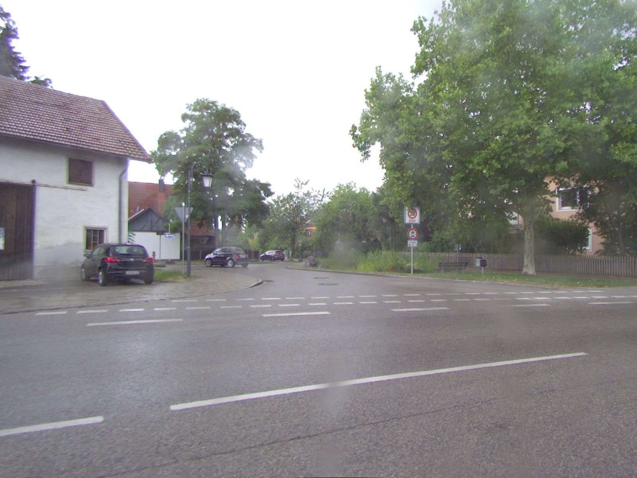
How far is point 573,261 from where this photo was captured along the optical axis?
20410 millimetres

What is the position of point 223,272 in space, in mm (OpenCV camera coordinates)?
(-4263, 1464, 17963)

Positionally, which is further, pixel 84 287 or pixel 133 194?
pixel 133 194

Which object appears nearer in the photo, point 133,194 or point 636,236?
point 636,236

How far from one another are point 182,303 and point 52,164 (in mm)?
11843

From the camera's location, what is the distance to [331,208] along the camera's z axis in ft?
175

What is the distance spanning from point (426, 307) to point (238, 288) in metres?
6.04

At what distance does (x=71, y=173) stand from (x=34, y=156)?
4.47ft

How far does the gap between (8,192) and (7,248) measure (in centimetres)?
204

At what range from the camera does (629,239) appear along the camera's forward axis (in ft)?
62.6

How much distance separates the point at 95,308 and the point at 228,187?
89.8ft

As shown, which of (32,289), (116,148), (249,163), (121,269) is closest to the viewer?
(32,289)

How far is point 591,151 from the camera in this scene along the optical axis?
627 inches

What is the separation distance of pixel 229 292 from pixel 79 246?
9.91 meters

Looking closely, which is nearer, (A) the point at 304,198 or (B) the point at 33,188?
(B) the point at 33,188

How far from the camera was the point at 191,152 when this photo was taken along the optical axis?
33.3m

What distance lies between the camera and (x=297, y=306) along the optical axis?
8792 millimetres

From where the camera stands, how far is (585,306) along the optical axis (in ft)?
30.0

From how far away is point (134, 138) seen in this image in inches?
764

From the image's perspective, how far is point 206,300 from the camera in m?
9.52

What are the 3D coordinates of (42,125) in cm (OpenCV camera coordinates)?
(-1113, -440, 1655)

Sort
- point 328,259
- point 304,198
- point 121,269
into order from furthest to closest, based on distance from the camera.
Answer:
point 304,198, point 328,259, point 121,269

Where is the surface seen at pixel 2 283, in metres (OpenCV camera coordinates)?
(-10.03, 1.37, 13.07)
